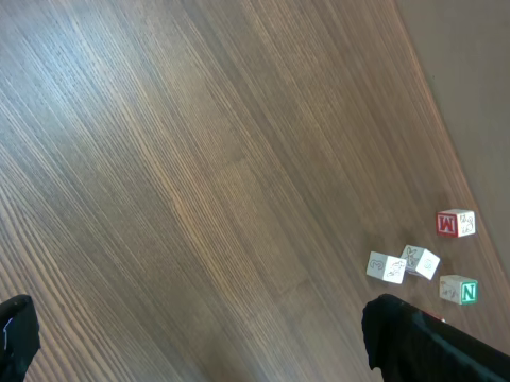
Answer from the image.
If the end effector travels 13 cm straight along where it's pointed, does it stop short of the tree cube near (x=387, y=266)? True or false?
true
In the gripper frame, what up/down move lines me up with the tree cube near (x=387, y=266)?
down 18.8 cm
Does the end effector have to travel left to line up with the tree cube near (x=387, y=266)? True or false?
false
